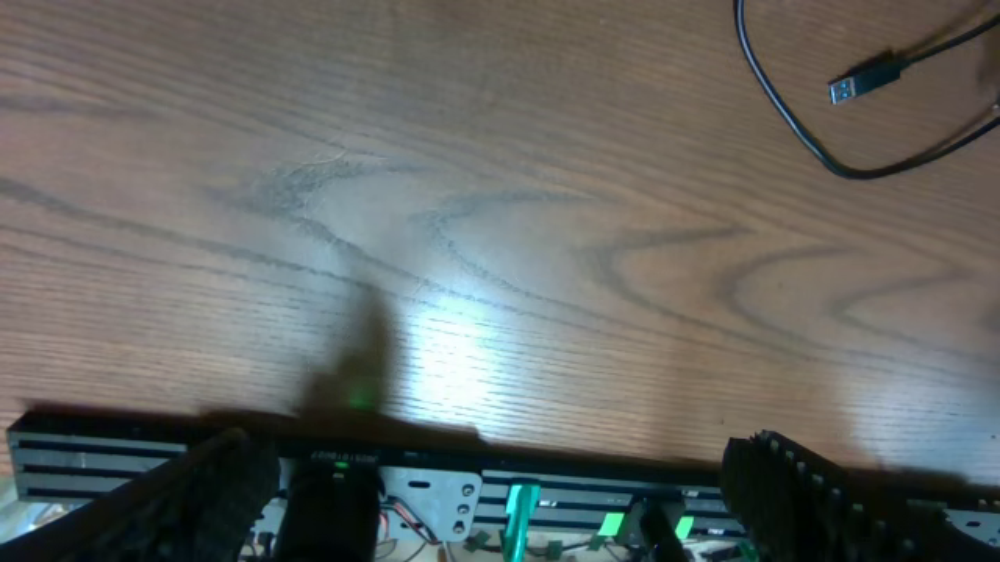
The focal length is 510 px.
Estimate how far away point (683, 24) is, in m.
0.284
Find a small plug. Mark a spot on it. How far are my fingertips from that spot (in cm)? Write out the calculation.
Where the fingertips would meet: at (497, 461), depth: about 9.5 cm
Small plug: at (877, 72), depth: about 30.5 cm
Ahead = object depth - fingertip depth = 30.5 - 9.5 = 21.0 cm
Right of the fingertips: about 22.9 cm
Down from the fingertips: about -16.1 cm
Distance = sqrt(ahead^2 + right^2 + down^2) = sqrt(21.0^2 + 22.9^2 + (-16.1)^2) = 35.0 cm
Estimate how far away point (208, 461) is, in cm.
7.6
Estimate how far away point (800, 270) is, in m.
0.359
